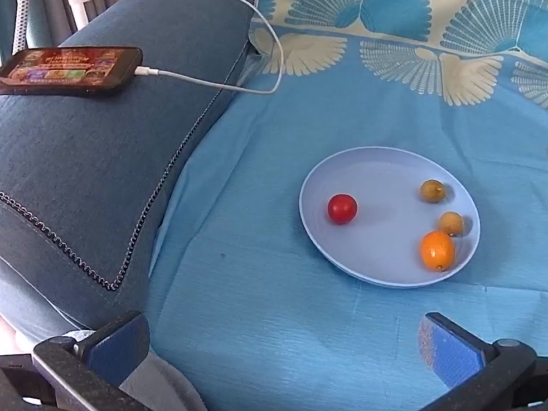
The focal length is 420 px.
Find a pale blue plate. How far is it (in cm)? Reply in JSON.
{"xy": [377, 246], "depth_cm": 40.5}
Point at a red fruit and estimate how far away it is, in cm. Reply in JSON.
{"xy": [343, 206], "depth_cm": 41.1}
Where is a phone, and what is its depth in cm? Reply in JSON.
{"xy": [64, 70], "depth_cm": 33.7}
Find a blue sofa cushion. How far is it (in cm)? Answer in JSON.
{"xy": [48, 203], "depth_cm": 27.3}
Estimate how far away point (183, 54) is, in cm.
44.4
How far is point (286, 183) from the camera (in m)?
0.466
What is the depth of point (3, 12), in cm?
67.7
